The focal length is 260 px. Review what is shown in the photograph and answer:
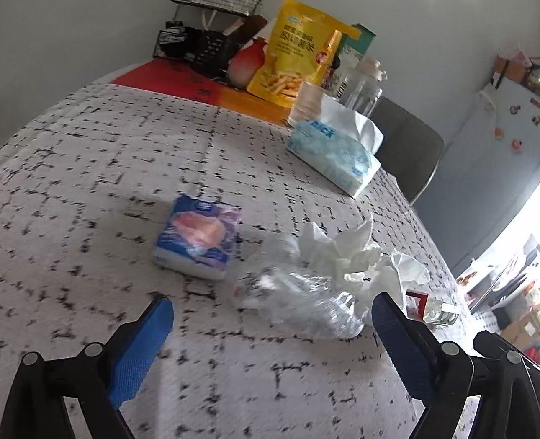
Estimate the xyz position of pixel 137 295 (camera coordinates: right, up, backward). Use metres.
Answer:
(-0.088, -0.050, -0.150)

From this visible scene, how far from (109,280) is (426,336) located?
181 millimetres

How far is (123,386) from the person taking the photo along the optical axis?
0.059 meters

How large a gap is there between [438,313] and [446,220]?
43.76 inches

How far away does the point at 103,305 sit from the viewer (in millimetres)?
133

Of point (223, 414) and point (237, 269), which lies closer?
point (223, 414)

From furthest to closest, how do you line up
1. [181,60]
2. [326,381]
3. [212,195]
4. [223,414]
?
[181,60], [212,195], [326,381], [223,414]

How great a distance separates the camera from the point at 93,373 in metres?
0.051

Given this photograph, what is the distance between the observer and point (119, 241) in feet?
0.566

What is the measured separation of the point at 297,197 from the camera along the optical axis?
0.320 metres

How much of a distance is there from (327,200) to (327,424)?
0.271 metres

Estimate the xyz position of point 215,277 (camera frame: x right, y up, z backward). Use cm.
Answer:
(-3.8, -4.1, -17.5)

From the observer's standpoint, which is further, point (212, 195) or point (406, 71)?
point (406, 71)

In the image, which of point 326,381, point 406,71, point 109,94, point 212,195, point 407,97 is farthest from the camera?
point 407,97

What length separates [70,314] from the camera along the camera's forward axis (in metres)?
0.117

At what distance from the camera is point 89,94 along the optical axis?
320mm

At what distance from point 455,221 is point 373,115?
26.13 inches

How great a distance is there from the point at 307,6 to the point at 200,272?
66.0 cm

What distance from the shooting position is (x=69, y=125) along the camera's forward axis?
0.799 feet

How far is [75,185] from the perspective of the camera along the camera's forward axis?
18.8 cm

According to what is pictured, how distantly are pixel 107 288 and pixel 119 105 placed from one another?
0.315 m

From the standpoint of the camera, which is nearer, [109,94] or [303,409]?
[303,409]

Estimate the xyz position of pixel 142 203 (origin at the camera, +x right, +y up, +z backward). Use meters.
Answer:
(-0.113, 0.014, -0.209)
